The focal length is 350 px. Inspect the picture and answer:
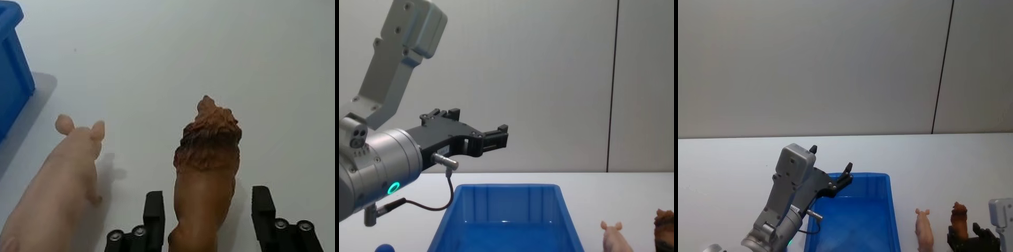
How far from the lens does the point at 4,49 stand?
0.250 metres

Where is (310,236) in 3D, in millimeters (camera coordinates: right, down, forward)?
(59, 46, 140)

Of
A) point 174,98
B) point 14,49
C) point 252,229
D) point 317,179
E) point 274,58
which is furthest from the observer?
point 274,58

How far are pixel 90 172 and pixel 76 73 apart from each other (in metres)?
0.147

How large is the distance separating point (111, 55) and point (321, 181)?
0.216 metres

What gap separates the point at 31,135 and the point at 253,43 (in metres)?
0.220

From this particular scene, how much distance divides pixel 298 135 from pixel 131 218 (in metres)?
0.137

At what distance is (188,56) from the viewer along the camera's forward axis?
0.330 meters

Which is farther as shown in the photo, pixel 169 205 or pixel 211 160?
pixel 169 205

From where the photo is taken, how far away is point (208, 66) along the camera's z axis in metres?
0.317

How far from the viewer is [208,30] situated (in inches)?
14.08

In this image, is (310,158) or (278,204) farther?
(310,158)

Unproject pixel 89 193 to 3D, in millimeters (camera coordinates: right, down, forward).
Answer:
(-43, 37, 199)

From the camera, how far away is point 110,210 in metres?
0.220

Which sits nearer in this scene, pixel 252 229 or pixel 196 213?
pixel 196 213

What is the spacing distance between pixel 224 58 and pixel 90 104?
13.0 cm

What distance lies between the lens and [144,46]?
342 mm

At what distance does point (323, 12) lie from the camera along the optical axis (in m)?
0.374

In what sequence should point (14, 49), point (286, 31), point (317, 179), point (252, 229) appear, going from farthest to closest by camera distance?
point (286, 31) > point (14, 49) > point (317, 179) > point (252, 229)

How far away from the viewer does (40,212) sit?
162mm

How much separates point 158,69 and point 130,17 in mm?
96

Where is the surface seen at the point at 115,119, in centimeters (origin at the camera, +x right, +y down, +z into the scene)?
(-4.0, -0.6, 27.7)

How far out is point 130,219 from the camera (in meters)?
0.214
